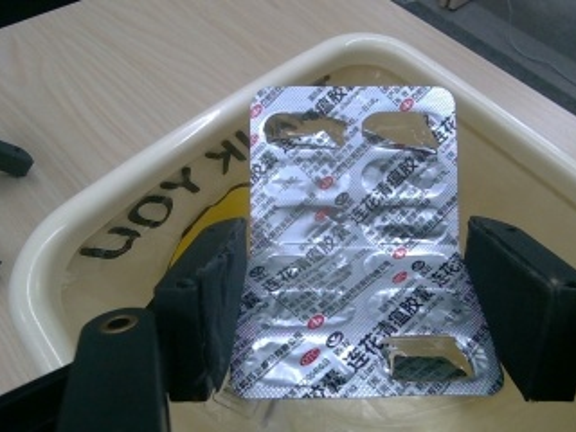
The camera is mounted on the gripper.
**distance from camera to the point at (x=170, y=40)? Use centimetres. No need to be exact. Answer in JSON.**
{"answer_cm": 38}

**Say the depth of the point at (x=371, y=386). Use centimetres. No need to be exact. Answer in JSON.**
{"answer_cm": 7}

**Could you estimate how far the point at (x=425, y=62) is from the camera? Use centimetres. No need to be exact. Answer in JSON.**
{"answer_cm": 15}

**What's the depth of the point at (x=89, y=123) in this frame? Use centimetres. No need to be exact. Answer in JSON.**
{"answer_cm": 33}

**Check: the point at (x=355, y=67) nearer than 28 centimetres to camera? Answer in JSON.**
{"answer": true}

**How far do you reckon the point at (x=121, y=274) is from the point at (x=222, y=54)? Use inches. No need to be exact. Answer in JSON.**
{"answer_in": 11}

